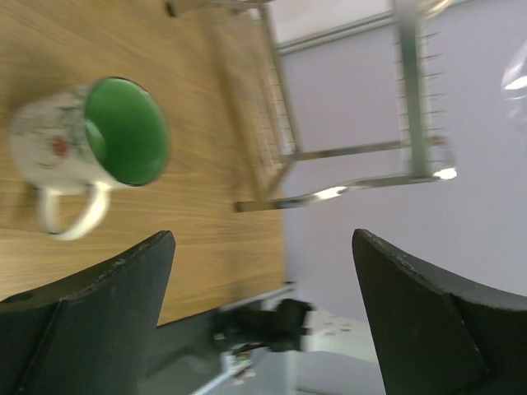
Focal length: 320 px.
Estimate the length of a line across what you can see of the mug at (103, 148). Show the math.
Actual size ≈ 13.8 cm
Edge pixels: (29, 181), (165, 122)
Size in the image = sqrt((165 - 29)^2 + (181 - 122)^2) = 148 px
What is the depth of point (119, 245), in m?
0.402
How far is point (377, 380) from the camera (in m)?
0.787
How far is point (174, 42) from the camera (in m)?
0.530
